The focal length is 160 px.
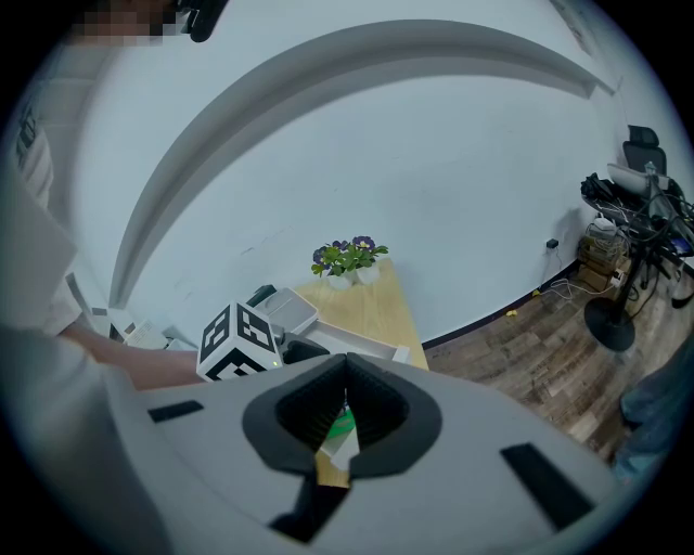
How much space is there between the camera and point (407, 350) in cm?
20.8

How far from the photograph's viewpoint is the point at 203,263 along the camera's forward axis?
0.693 meters

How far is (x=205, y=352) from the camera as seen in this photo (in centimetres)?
11.7

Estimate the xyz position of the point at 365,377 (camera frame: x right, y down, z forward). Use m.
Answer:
(0.009, 0.053, 0.077)

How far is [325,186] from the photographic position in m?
0.542

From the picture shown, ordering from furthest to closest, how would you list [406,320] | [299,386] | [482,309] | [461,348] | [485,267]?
[461,348]
[482,309]
[485,267]
[406,320]
[299,386]

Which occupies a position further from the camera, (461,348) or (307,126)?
(461,348)

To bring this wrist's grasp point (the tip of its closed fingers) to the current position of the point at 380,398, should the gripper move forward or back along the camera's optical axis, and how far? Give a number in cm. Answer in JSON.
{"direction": "back", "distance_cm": 4.0}

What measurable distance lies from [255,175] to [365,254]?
519 millimetres

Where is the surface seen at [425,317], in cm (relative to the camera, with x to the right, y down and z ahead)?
(42.0, 22.5, 82.3)

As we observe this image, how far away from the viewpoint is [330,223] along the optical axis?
1.984 ft

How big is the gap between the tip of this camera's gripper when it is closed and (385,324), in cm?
26.1

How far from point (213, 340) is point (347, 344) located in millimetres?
248

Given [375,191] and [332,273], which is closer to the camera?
[332,273]

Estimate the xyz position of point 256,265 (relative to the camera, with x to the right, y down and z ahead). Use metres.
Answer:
(-0.417, -0.048, 0.690)

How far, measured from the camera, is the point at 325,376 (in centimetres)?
7.8

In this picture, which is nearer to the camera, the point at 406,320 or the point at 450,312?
the point at 406,320

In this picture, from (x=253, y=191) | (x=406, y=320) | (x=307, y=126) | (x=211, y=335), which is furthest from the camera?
(x=253, y=191)

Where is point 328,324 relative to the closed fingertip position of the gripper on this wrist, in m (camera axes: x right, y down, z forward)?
(-0.033, 0.045, 0.211)

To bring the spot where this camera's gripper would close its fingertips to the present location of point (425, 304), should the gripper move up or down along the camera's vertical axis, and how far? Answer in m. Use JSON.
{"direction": "down", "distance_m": 0.092}

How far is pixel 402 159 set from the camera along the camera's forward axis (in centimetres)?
49.0

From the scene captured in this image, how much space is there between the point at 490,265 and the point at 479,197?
0.350 metres

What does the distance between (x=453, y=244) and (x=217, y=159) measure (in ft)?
3.440

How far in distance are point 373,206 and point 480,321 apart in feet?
3.202

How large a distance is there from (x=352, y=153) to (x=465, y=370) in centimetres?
127.1

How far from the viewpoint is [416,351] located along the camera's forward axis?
0.263 metres

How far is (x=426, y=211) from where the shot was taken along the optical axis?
574 millimetres
